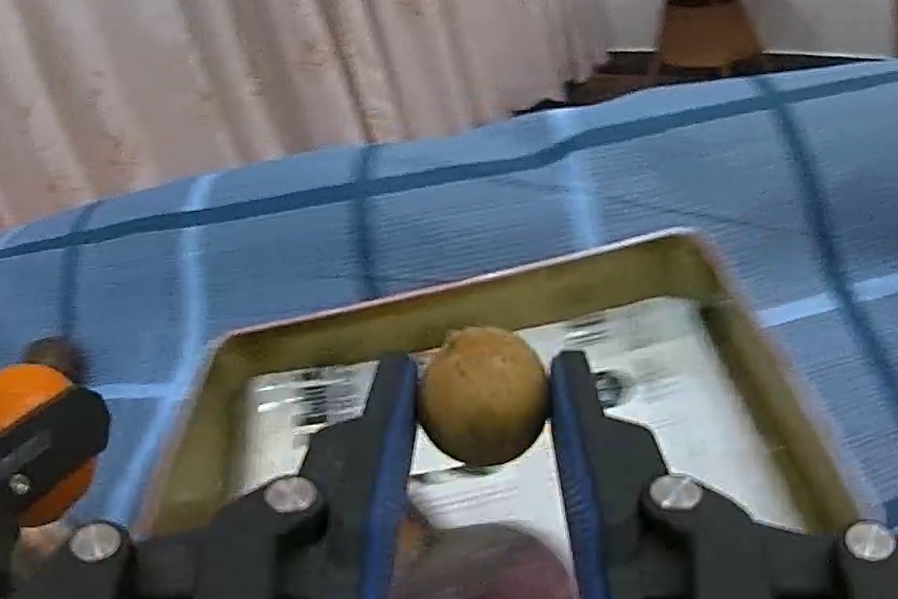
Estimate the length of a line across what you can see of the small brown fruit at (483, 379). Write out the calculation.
Actual size ~ 2.5 cm
Edge pixels: (483, 327), (483, 467)
Size in pixels = 467 - 327 = 140 px
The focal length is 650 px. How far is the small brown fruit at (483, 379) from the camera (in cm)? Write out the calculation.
Depth = focal length * actual size / size in pixels = 650 * 2.5 / 140 = 11.6 cm
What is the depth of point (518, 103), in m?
2.16
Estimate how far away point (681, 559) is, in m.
0.07
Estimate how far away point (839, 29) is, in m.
2.08
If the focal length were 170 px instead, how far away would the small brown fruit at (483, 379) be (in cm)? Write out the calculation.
Depth = focal length * actual size / size in pixels = 170 * 2.5 / 140 = 3.0 cm
